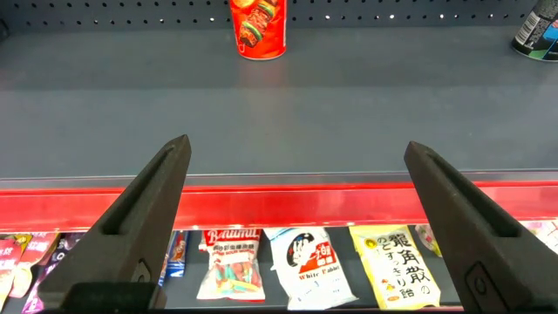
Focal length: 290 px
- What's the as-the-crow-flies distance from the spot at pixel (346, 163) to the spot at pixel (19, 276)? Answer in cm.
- 70.0 cm
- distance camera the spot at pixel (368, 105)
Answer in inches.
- 11.8 in
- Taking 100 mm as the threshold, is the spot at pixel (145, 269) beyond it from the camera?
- no
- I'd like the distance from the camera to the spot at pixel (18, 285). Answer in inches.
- 22.2 in
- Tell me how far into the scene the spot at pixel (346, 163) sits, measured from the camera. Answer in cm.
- 24.4 cm
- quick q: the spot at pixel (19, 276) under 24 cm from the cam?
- no
